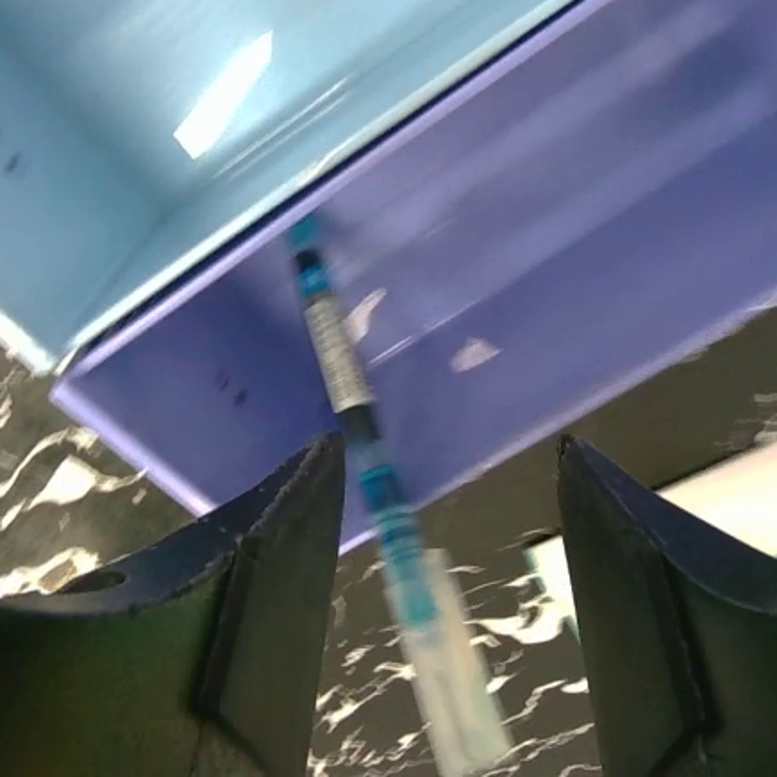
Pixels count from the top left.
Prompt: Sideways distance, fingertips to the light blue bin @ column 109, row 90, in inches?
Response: 3.4 in to the left

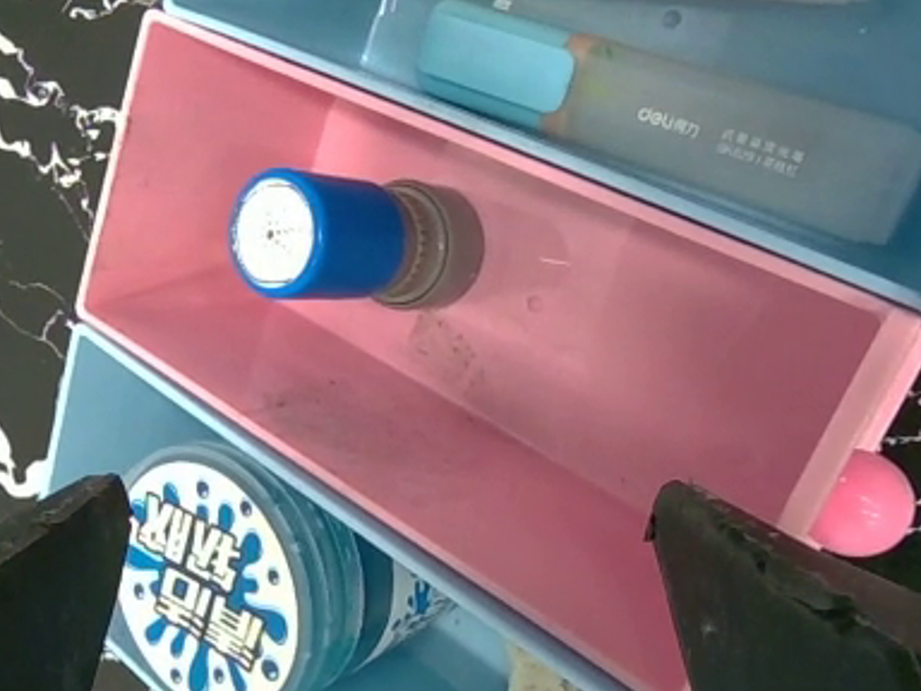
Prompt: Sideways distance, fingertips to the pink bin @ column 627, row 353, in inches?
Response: 2.2 in to the right

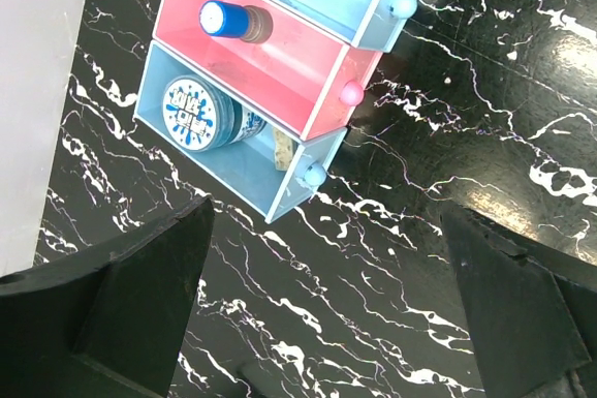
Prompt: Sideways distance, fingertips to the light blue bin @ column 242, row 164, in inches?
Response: 3.2 in to the left

